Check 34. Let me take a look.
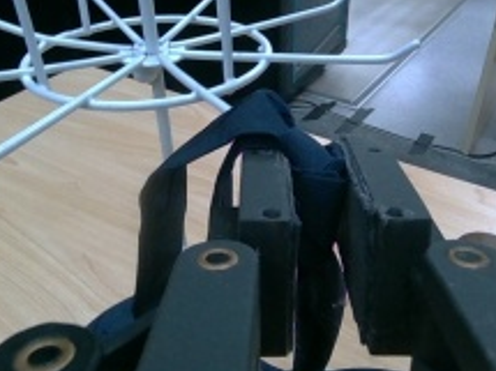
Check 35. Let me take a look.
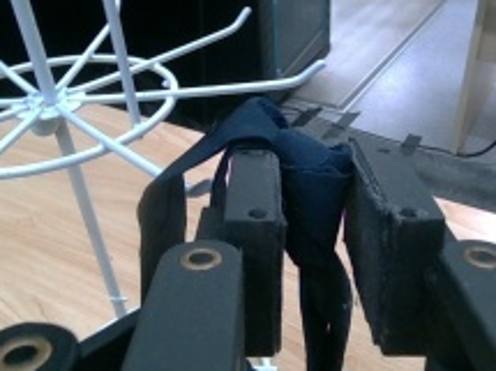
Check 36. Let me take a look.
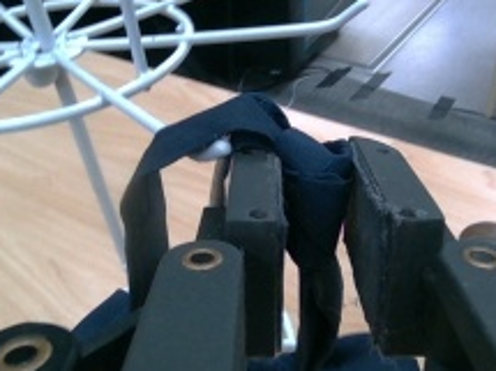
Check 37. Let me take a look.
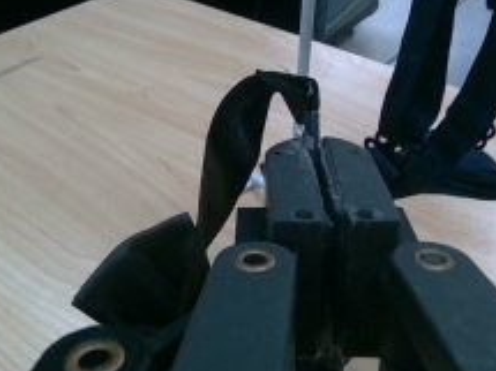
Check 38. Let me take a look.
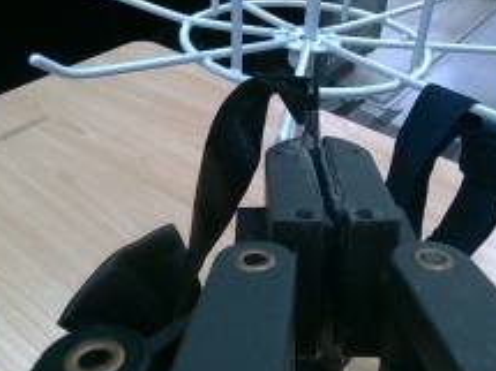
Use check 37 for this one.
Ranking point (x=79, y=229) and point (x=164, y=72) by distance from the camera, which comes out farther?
point (x=164, y=72)
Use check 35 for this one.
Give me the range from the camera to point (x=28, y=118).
about 18.5 centimetres
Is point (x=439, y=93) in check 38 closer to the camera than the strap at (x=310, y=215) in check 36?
nope
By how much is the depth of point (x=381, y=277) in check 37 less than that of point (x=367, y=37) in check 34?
226.1 centimetres
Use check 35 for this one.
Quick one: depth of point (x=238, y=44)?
about 152.5 centimetres
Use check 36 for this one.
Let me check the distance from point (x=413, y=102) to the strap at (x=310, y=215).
about 161.8 centimetres
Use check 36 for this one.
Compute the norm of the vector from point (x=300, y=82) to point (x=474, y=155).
about 65.4 centimetres
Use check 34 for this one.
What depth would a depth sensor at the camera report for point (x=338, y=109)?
about 184.0 centimetres
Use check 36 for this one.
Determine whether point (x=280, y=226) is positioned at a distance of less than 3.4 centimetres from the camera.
nope
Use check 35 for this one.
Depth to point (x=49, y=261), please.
about 41.6 centimetres
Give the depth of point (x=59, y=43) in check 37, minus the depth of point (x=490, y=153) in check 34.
-106.3 centimetres
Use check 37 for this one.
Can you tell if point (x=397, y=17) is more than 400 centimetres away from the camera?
nope
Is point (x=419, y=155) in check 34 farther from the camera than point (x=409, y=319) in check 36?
yep
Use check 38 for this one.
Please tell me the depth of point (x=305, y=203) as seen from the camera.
about 8.5 centimetres
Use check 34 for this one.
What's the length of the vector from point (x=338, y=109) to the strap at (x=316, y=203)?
about 179.6 centimetres
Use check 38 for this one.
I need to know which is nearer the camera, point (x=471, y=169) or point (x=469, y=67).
point (x=471, y=169)
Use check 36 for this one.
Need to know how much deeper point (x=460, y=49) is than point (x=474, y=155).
about 42.3 centimetres
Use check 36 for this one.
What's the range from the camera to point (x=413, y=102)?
about 159.9 centimetres
